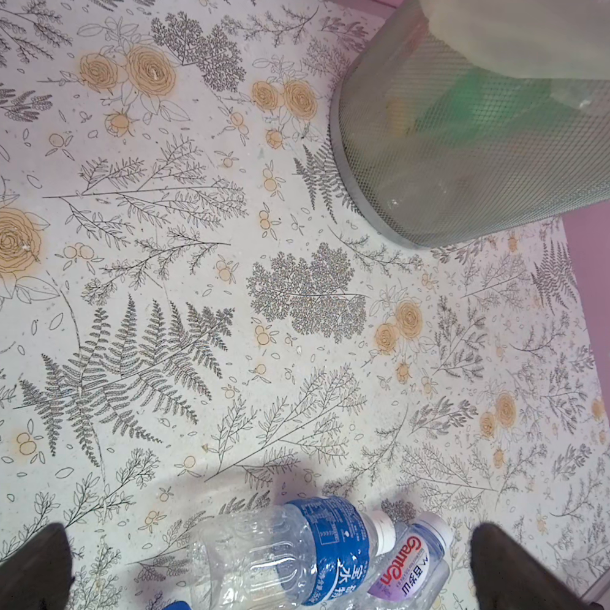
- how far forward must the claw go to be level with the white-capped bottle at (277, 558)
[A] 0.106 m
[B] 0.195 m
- [A] 0.106 m
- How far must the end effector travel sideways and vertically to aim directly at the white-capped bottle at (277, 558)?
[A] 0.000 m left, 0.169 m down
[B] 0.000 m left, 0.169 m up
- [A] 0.000 m left, 0.169 m down
